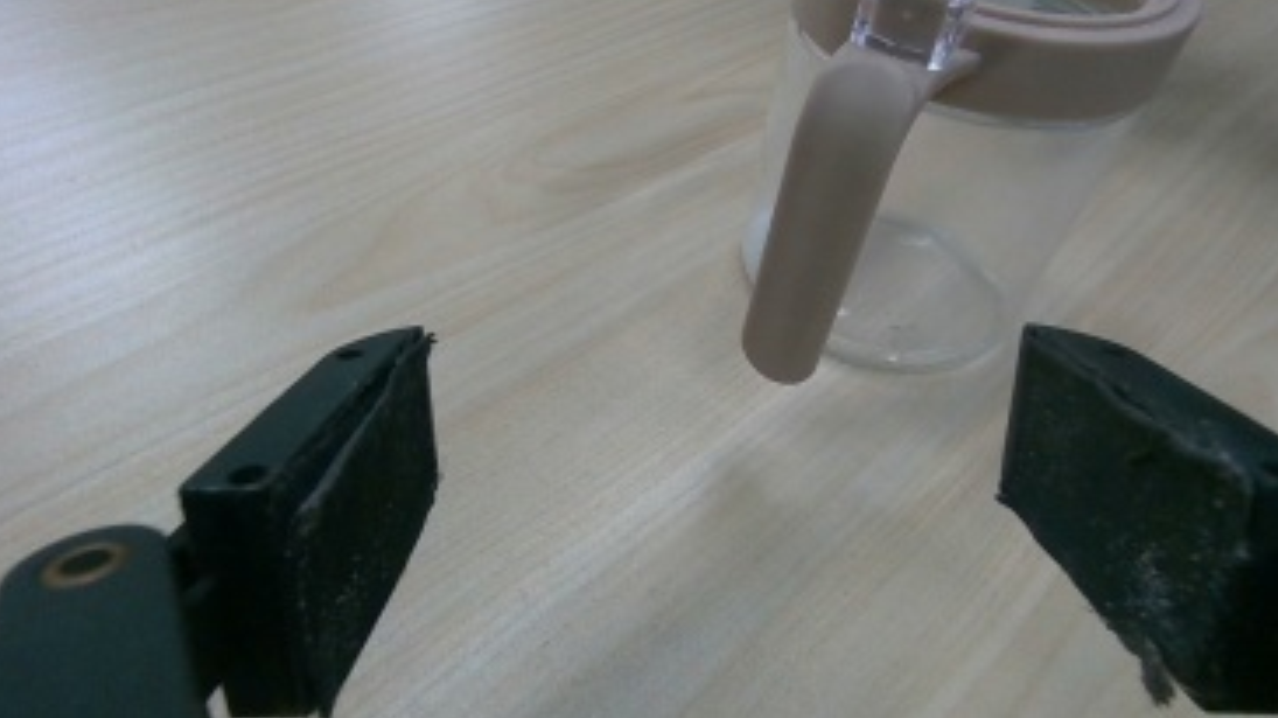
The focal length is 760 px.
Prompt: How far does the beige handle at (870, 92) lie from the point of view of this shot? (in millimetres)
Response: ~125 millimetres

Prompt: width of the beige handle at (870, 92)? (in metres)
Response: ~0.018 metres

